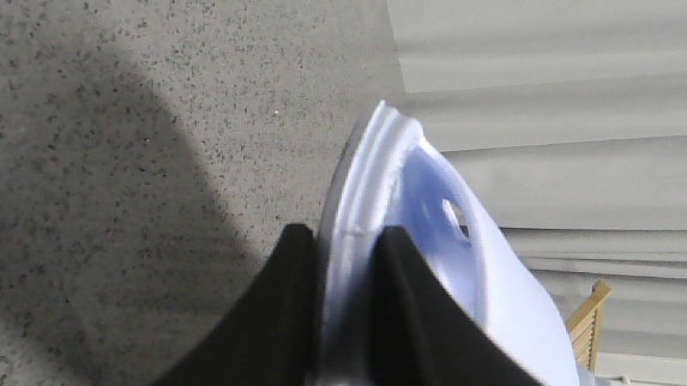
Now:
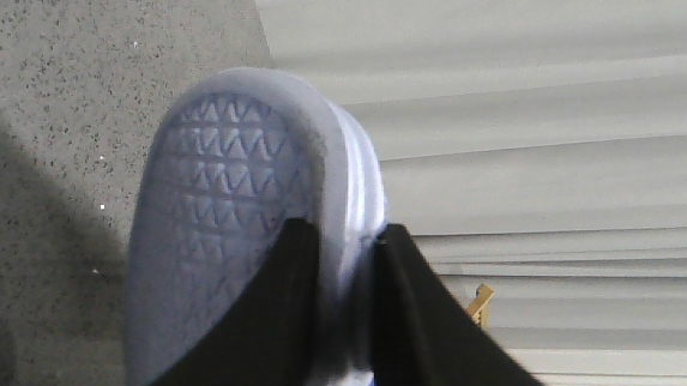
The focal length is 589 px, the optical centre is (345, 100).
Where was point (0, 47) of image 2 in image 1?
[214, 1]
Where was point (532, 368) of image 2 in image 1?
[646, 376]
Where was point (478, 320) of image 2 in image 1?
[591, 320]
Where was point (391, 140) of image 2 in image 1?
[508, 127]
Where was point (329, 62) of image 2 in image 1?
[449, 47]
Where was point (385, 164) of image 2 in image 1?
[499, 152]
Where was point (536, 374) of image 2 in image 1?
[650, 383]
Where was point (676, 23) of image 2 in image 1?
out of view
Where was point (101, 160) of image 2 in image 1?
[276, 112]
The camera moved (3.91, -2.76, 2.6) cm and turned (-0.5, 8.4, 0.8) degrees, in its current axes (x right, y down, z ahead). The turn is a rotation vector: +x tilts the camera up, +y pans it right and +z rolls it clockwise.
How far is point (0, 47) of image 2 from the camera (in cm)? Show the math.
In image 1: (214, 1)
Lens distortion: small
Corrected for the turn = (214, 1) rotated by (0.5, -8.4, -0.8) degrees = (118, -6)
Disparity in x = 118 − 0 = 118 px
Pixels from centre = 118 − 345 = -227 px
Depth = (focal length × move right − pixels from centre × move ahead) / disparity = (589 × 3.91 − (-227) × 2.6) / 118 = (2302.99 − (-590.2)) / 118 = 2893.19 / 118 = 24.5 cm
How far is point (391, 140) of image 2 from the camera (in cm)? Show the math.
In image 1: (508, 127)
Lens distortion: small
Corrected for the turn = (508, 127) rotated by (0.5, -8.4, -0.8) degrees = (418, 120)
Disparity in x = 418 − 391 = 27 px
Pixels from centre = 418 − 345 = 73 px
Depth = (focal length × move right − pixels from centre × move ahead) / disparity = (589 × 3.91 − 73 × 2.6) / 27 = (2302.99 − 189.8) / 27 = 2113.19 / 27 = 78.3 cm
